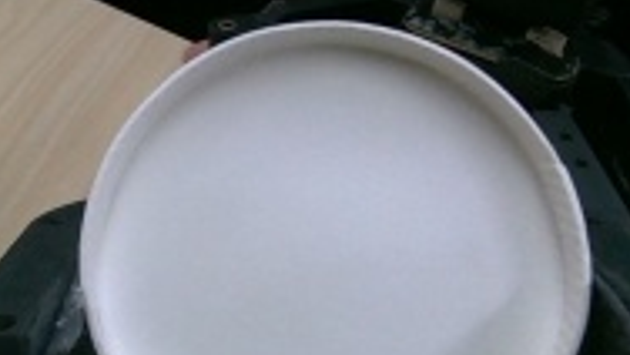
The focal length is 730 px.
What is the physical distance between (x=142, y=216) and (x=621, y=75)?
6.26 inches

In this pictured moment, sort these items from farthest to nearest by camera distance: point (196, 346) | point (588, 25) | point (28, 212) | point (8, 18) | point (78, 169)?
point (8, 18) → point (78, 169) → point (28, 212) → point (588, 25) → point (196, 346)

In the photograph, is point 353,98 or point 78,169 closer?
point 353,98

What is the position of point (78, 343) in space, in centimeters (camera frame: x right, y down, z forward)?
(-2.6, 1.8, 7.7)

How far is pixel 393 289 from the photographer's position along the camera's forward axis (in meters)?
0.08

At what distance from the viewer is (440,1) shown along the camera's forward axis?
7.78 inches

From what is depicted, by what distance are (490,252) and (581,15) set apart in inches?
4.72

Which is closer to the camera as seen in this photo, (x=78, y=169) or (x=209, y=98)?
(x=209, y=98)

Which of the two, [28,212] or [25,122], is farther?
[25,122]

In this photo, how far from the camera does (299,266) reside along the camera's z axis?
0.08m

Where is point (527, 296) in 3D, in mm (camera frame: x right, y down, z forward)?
(23, 13, 82)

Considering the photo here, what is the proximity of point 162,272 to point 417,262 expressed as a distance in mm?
29

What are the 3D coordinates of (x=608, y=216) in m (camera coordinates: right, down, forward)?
(0.061, 0.008, 0.159)

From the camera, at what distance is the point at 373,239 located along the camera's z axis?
0.08 m

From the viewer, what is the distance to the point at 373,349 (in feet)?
0.27

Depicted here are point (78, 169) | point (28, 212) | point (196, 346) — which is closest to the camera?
point (196, 346)

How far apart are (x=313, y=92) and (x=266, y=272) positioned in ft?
0.07

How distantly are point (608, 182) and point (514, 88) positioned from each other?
3.6 centimetres

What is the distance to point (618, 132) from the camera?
0.19 metres

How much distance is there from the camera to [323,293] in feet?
0.27

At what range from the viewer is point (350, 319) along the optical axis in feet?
0.27

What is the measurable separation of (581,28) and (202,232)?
141 millimetres

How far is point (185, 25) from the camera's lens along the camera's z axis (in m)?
0.78
